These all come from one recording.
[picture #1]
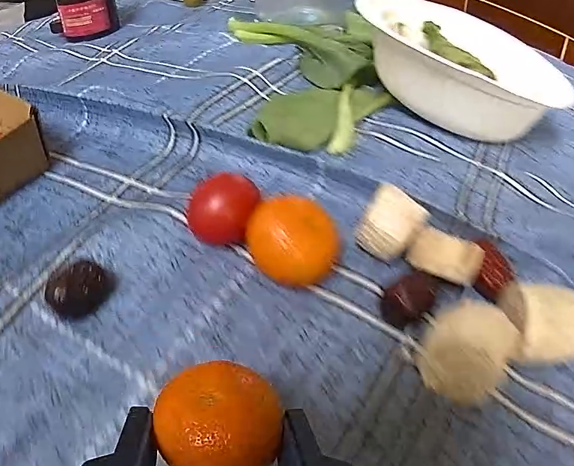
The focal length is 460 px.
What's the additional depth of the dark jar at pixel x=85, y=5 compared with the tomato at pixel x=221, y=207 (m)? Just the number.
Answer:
0.186
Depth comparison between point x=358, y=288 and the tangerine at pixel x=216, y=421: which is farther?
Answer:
point x=358, y=288
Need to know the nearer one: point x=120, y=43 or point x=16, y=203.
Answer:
point x=16, y=203
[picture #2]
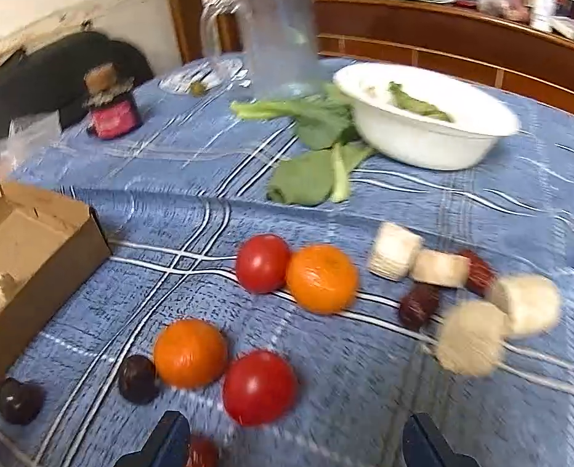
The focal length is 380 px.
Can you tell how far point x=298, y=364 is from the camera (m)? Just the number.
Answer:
0.169
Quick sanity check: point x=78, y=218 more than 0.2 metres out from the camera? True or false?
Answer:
true
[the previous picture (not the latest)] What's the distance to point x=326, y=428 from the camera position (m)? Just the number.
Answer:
0.141
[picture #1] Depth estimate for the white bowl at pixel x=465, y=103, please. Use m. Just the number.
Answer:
0.244
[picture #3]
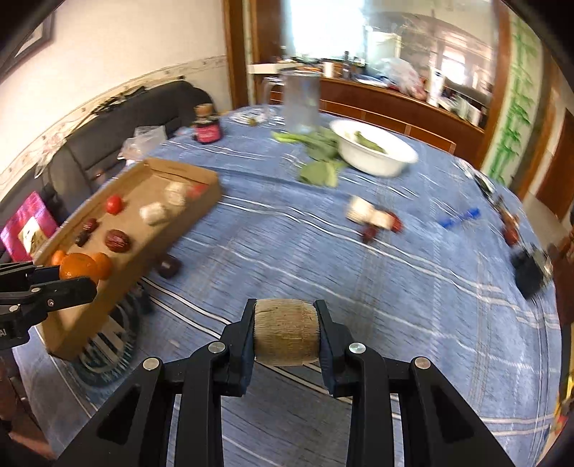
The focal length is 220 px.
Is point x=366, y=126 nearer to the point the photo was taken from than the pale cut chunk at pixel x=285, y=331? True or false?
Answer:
false
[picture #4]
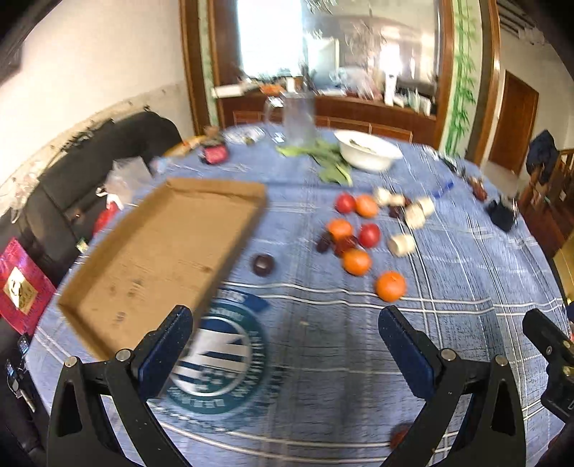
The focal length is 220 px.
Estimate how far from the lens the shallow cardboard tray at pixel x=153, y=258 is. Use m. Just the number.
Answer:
0.264
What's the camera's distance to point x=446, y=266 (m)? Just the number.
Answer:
0.243
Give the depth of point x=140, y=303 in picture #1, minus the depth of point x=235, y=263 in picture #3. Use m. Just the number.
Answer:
-0.051
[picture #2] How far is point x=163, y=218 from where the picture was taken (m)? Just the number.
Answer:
0.271
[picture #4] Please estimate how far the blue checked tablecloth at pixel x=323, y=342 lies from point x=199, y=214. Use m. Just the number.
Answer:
0.266
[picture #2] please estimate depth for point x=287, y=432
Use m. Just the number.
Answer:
0.143
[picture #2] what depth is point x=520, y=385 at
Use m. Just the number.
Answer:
0.146
